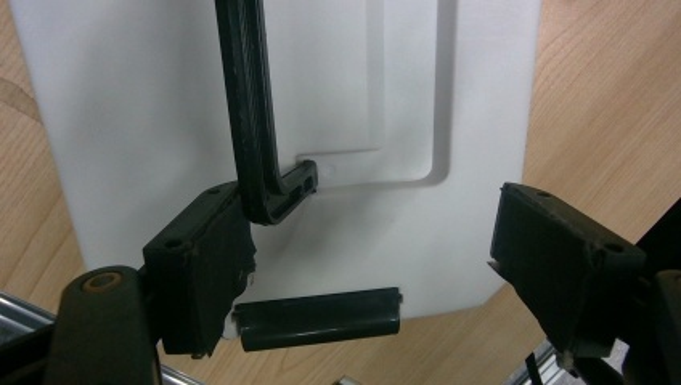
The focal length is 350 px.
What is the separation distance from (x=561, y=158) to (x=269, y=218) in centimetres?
15.4

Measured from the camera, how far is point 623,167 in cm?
17.8

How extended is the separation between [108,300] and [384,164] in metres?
0.10

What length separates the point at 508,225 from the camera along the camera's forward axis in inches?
3.64

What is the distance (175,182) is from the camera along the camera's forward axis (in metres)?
0.13

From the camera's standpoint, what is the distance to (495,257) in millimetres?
98

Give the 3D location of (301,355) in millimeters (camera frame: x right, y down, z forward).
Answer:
(-20, 87, 183)

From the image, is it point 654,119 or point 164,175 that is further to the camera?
point 654,119

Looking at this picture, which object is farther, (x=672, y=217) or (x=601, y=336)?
(x=672, y=217)

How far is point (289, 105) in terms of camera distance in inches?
5.08

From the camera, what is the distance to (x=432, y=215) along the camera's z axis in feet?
0.47

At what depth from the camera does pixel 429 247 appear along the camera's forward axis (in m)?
0.15

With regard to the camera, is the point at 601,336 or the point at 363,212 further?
the point at 363,212

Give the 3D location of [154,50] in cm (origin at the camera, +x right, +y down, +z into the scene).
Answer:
(-6.3, -4.8, 11.8)

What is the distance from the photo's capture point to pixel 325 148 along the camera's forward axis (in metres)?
0.13

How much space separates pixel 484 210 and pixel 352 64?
81 millimetres

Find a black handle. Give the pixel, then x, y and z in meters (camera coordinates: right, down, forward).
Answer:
(249, 121), at (-0.020, -0.016, 0.079)

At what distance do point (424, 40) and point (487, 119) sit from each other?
3.9 cm
